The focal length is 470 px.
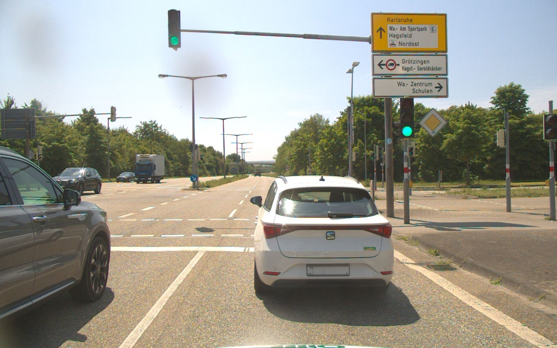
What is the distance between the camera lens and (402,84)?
15.5 m

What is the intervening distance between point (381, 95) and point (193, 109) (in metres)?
25.8

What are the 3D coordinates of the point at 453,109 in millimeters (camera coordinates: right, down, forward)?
(23161, -8017, 63666)

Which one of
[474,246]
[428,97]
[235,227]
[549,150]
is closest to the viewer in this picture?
[474,246]

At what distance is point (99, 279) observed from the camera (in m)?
5.42

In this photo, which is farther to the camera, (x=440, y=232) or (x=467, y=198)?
(x=467, y=198)

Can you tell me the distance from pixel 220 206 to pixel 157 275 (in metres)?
13.5

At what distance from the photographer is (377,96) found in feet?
50.7

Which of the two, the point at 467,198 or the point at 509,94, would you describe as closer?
the point at 467,198

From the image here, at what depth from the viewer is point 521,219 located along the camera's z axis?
14421 millimetres

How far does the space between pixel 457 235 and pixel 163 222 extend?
8.30 meters

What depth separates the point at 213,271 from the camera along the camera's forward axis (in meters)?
7.27

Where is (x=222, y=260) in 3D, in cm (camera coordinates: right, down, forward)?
(-105, 147, 811)

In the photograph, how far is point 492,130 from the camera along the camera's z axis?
179ft

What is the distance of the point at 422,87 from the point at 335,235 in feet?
38.3

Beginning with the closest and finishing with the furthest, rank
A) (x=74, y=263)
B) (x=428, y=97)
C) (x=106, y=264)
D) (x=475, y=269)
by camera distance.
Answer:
(x=74, y=263) → (x=106, y=264) → (x=475, y=269) → (x=428, y=97)

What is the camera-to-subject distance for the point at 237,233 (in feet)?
38.0

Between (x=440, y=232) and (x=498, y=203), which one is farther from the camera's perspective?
(x=498, y=203)

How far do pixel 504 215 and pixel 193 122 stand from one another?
27998 millimetres

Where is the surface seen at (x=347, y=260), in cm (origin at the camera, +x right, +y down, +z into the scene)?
(69, 91, 499)

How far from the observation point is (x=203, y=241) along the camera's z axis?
33.3 feet

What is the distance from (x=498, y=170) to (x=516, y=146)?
11.2ft

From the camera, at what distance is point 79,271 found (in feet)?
16.2
